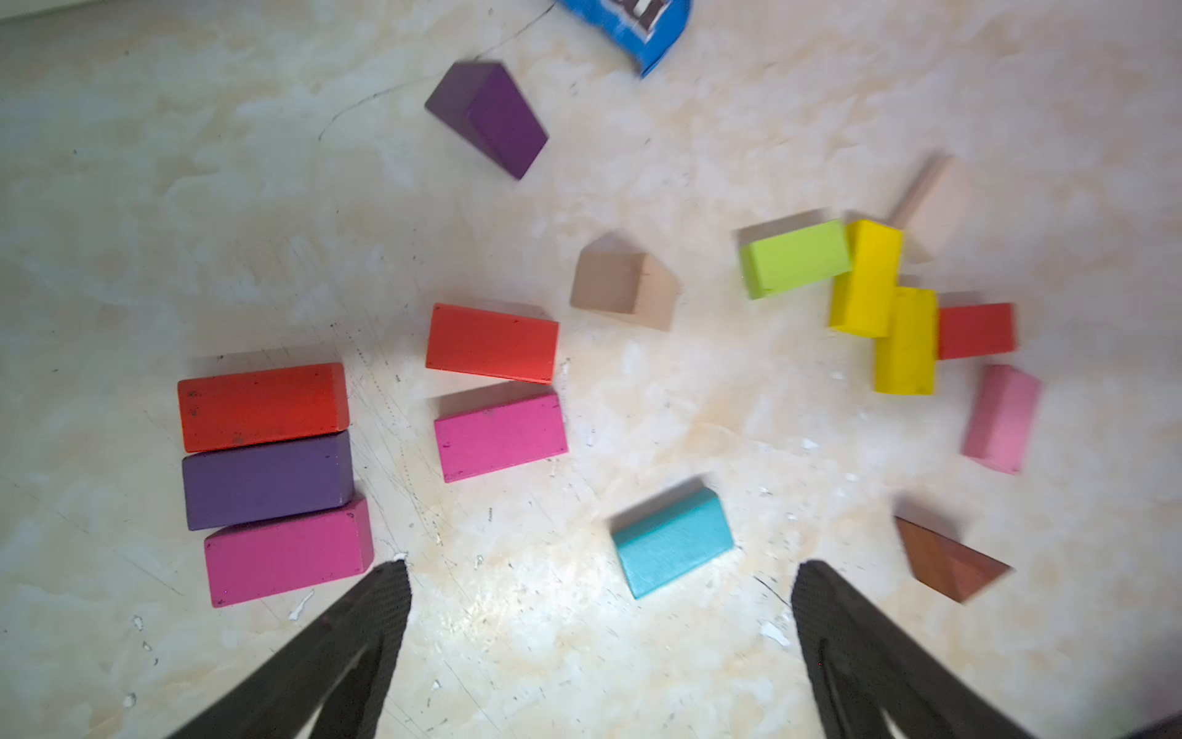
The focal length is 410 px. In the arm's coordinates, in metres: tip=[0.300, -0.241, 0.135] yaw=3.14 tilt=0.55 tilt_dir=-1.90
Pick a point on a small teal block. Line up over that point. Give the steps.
Small teal block: at (667, 545)
Spot straight below the gripper: (549, 468)
Error right in the image ≈ 0.059 m
Error up in the image ≈ -0.037 m
Image right, in the arm's axes = (cos(yaw), sin(yaw)) = (cos(3.14), sin(3.14)) = (-1.000, 0.002)
Image up, in the arm's axes = (-sin(yaw), cos(yaw)) = (-0.002, -1.000)
Move = error right * image right + error up * image up = 0.059 * (-1.000, 0.002) + (-0.037) * (-0.002, -1.000) = (-0.059, 0.037) m
Goal = tip + move = (0.300, -0.241) + (-0.059, 0.037) = (0.241, -0.204) m
Distance to move = sqrt((-0.059)^2 + 0.037^2) = 0.070 m
Lined up to begin with (within 0.02 m)? 0.070 >= 0.02, so no
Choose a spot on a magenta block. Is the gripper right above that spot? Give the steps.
Magenta block: at (1007, 401)
Spot straight below the gripper: (549, 468)
Error right in the image ≈ 0.288 m
Error up in the image ≈ 0.028 m
Image right, in the arm's axes = (cos(yaw), sin(yaw)) = (cos(3.14), sin(3.14)) = (-1.000, 0.002)
Image up, in the arm's axes = (-sin(yaw), cos(yaw)) = (-0.002, -1.000)
Move = error right * image right + error up * image up = 0.288 * (-1.000, 0.002) + 0.028 * (-0.002, -1.000) = (-0.288, -0.027) m
Goal = tip + move = (0.300, -0.241) + (-0.288, -0.027) = (0.012, -0.268) m
Distance to move = sqrt((-0.288)^2 + (-0.027)^2) = 0.289 m
Lined up (within 0.02 m)? 0.289 >= 0.02, so no
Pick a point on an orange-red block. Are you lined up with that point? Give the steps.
Orange-red block: at (244, 409)
Spot straight below the gripper: (549, 468)
Error right in the image ≈ -0.134 m
Error up in the image ≈ 0.034 m
Image right, in the arm's axes = (cos(yaw), sin(yaw)) = (cos(3.14), sin(3.14)) = (-1.000, 0.002)
Image up, in the arm's axes = (-sin(yaw), cos(yaw)) = (-0.002, -1.000)
Move = error right * image right + error up * image up = -0.134 * (-1.000, 0.002) + 0.034 * (-0.002, -1.000) = (0.134, -0.034) m
Goal = tip + move = (0.300, -0.241) + (0.134, -0.034) = (0.434, -0.275) m
Distance to move = sqrt(0.134^2 + (-0.034)^2) = 0.138 m
Lined up (within 0.02 m)? 0.138 >= 0.02, so no
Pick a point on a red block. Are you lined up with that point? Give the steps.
Red block: at (974, 327)
Spot straight below the gripper: (549, 468)
Error right in the image ≈ 0.264 m
Error up in the image ≈ 0.072 m
Image right, in the arm's axes = (cos(yaw), sin(yaw)) = (cos(3.14), sin(3.14)) = (-1.000, 0.002)
Image up, in the arm's axes = (-sin(yaw), cos(yaw)) = (-0.002, -1.000)
Move = error right * image right + error up * image up = 0.264 * (-1.000, 0.002) + 0.072 * (-0.002, -1.000) = (-0.264, -0.071) m
Goal = tip + move = (0.300, -0.241) + (-0.264, -0.071) = (0.036, -0.312) m
Distance to move = sqrt((-0.264)^2 + (-0.071)^2) = 0.273 m
Lined up (within 0.02 m)? 0.273 >= 0.02, so no
